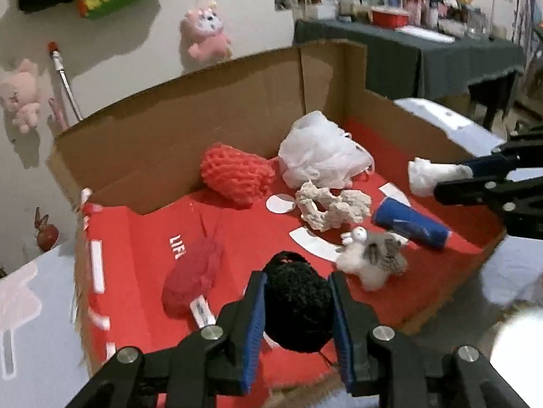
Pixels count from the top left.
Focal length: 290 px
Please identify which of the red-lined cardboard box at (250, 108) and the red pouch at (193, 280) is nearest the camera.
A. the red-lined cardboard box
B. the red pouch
B. the red pouch

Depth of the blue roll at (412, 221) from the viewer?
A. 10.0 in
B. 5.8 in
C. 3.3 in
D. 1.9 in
A. 10.0 in

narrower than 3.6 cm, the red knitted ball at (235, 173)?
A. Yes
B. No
B. No

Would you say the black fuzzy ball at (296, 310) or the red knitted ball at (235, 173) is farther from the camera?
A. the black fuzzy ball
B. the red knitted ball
B. the red knitted ball

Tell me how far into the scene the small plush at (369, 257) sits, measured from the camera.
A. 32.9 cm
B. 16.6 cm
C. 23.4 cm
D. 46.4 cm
C. 23.4 cm

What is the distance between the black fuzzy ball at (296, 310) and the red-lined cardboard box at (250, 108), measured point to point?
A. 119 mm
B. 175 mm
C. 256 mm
C. 256 mm

